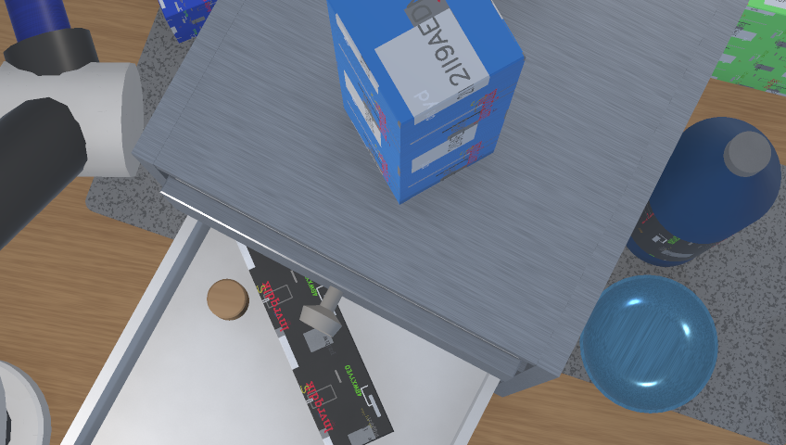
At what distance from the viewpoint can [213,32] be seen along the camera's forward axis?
0.844 meters

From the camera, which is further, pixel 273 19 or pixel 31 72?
pixel 31 72

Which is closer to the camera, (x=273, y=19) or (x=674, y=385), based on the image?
(x=273, y=19)

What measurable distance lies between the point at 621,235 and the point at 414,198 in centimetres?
12.7

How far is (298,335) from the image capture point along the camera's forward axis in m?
0.945

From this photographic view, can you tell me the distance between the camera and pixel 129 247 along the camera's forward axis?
4.176 feet

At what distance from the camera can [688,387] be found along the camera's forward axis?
1231 millimetres

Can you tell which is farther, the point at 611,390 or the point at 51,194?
the point at 611,390

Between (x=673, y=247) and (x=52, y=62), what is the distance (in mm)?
548

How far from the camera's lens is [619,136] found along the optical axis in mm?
833

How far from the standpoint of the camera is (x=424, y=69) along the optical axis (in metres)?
0.619

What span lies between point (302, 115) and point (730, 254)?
576mm

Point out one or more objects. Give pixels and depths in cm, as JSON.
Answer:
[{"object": "cylinder", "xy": [228, 299], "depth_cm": 96.6}, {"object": "box", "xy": [424, 83], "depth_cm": 61.8}]

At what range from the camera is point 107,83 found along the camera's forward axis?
114.9 cm

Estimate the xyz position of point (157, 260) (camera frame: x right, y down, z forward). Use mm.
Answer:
(-220, 36, 1271)

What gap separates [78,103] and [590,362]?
50.5 cm

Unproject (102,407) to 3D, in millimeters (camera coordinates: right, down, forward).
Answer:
(-202, 128, 948)

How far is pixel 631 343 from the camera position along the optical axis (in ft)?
4.106
